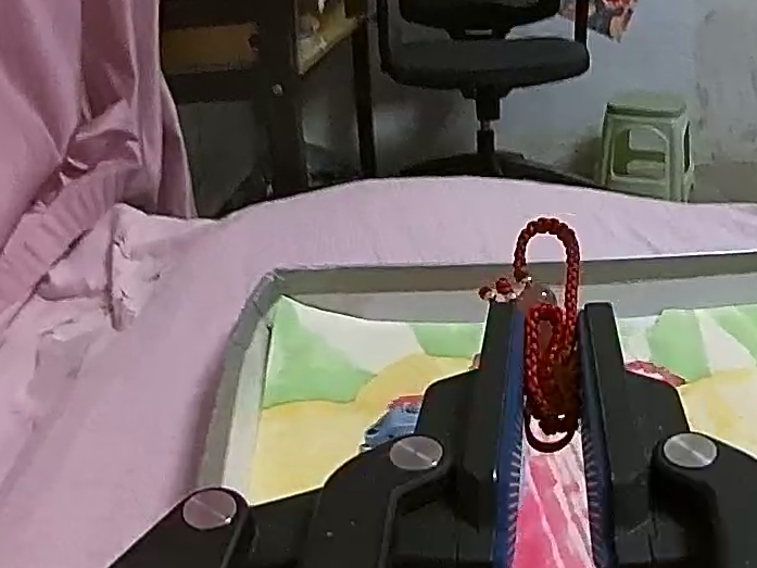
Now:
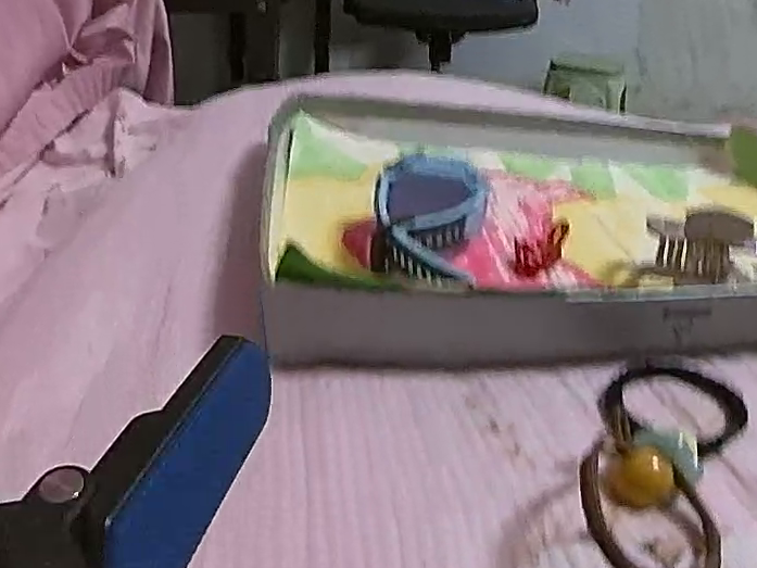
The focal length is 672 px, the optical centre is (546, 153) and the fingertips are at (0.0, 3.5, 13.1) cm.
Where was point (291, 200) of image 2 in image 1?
[267, 442]
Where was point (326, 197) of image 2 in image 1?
[314, 432]
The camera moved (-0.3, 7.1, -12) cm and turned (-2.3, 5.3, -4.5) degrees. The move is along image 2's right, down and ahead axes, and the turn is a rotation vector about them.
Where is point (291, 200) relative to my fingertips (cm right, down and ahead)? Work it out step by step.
Match in image 1: (267, 442)
Lens distortion: too large to triangulate
Estimated depth ≈ 33.5 cm
Right of the camera ≈ -13.4 cm
Down from the camera ≈ 2.4 cm
From the fingertips = (right, down, depth) - fingertips = (-13.4, 2.4, 33.5) - (0.0, 3.5, 13.1) = (-13.4, -1.1, 20.4) cm
Between the fingers? no
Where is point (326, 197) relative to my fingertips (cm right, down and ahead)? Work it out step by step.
Match in image 1: (314, 432)
Lens distortion: too large to triangulate
Estimated depth ≈ 35.1 cm
Right of the camera ≈ -12.0 cm
Down from the camera ≈ 2.3 cm
From the fingertips = (right, down, depth) - fingertips = (-12.0, 2.3, 35.1) - (0.0, 3.5, 13.1) = (-12.0, -1.2, 22.0) cm
Between the fingers? no
